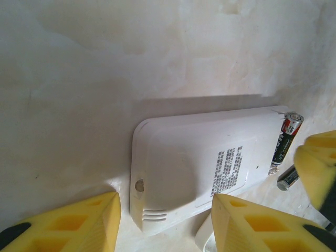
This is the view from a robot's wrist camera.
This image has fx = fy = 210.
Estimate the camera's range to the loose battery seen at (x=288, y=178). Answer in mm. Just the number. -> 200
Does the gap between the lens and the remote seen at (x=195, y=167) exceed 200 mm? (yes/no) -> No
What's the as-the-crow-flies distance from the loose battery seen at (x=288, y=178) to the point at (x=138, y=25)? Answer in mm. Just the number. -> 201
Work out whether the point at (x=324, y=128) or the point at (x=118, y=228) is the more distant one. -> point at (x=324, y=128)
The point at (x=252, y=226): more than 100 mm from the lens or not? (yes/no) -> No
Depth order question: does the point at (x=93, y=240) come after the point at (x=293, y=144) going away from the camera? (yes/no) -> No
What's the camera's distance to the point at (x=61, y=8)? Answer in mm. Just the number. -> 61
